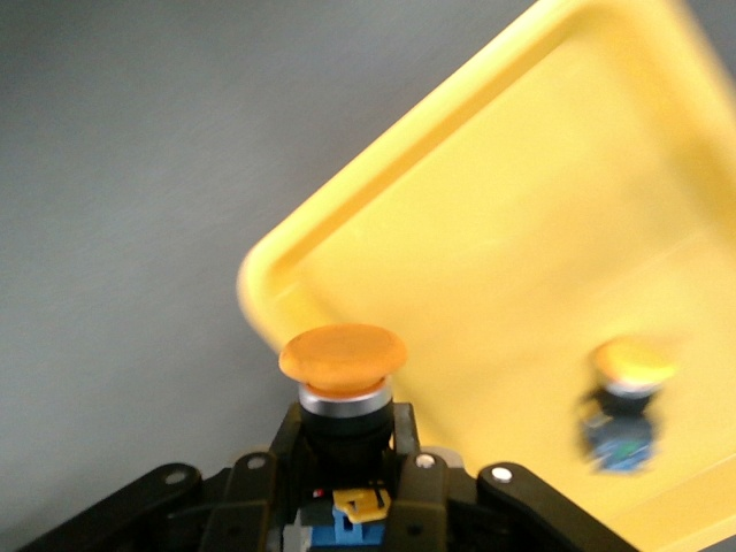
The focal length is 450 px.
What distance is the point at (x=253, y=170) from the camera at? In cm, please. about 27.0 centimetres
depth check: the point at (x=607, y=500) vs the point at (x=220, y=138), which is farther the point at (x=607, y=500)
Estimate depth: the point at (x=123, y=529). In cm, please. about 9.2 centimetres
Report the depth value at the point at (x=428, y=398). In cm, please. about 30.4 centimetres
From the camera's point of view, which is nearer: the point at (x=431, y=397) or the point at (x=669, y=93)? the point at (x=669, y=93)
